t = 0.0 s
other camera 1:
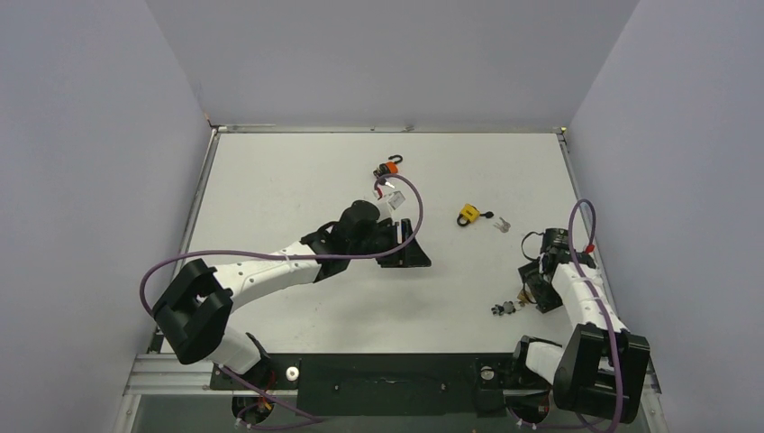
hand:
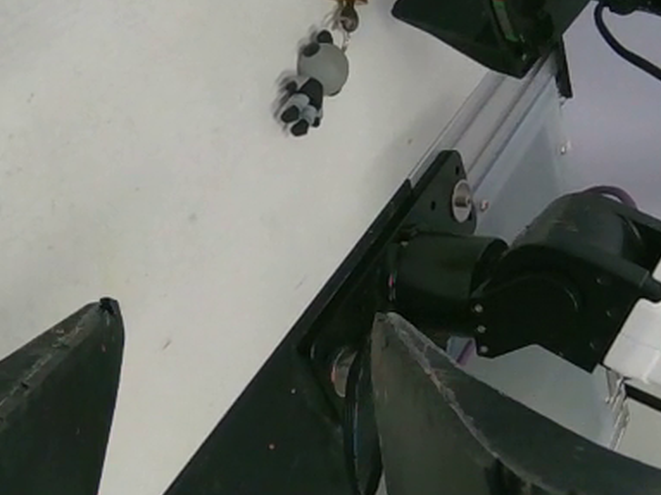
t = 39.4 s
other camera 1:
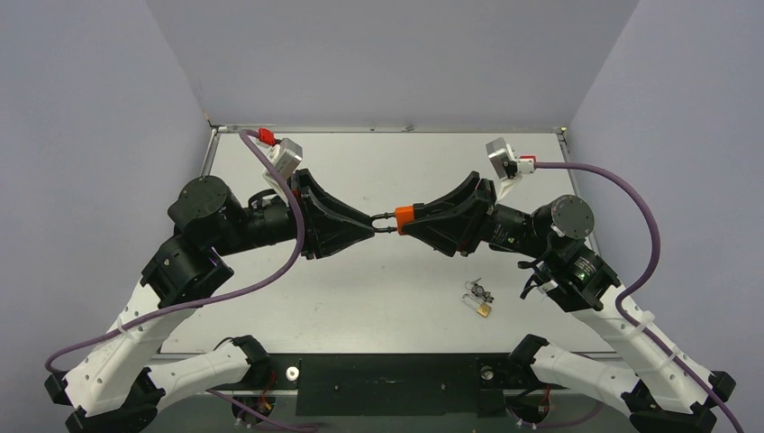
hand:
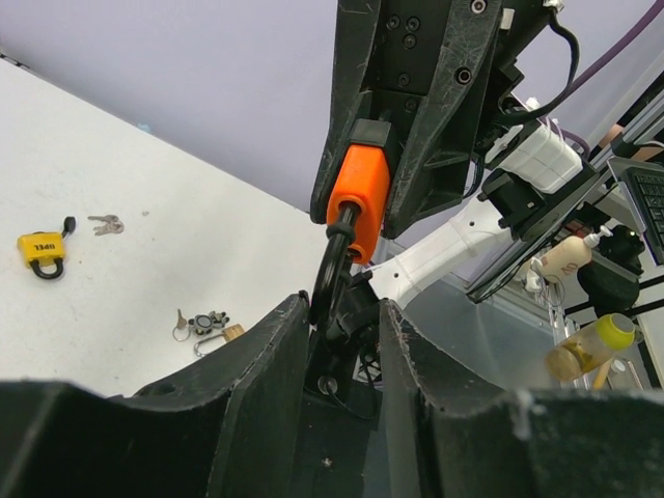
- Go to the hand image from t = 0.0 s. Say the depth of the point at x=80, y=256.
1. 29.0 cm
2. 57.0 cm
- 1.
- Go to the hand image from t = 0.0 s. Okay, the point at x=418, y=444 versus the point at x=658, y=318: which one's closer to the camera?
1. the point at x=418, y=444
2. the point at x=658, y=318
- 1.
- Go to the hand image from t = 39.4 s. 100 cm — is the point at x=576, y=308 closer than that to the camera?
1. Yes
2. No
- 2.
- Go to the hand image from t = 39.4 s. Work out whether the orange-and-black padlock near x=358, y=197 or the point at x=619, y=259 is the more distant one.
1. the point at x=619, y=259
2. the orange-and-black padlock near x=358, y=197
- 1.
